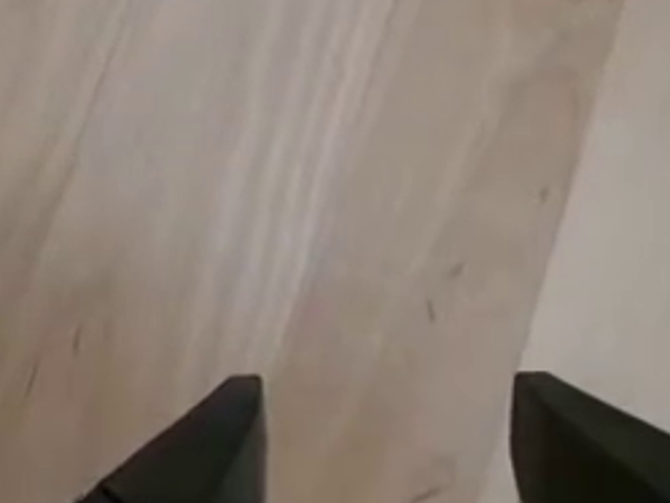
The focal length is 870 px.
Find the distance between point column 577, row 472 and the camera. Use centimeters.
8.6 centimeters
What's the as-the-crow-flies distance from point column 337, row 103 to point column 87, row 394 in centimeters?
7.0 centimeters
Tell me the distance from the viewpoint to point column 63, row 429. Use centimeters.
15.0 centimeters
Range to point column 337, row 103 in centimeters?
16.6 centimeters
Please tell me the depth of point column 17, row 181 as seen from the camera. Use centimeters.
15.0 centimeters
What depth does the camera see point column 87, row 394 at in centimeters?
15.1 centimeters
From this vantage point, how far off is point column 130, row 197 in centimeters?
15.5 centimeters
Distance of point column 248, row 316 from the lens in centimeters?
16.0 centimeters
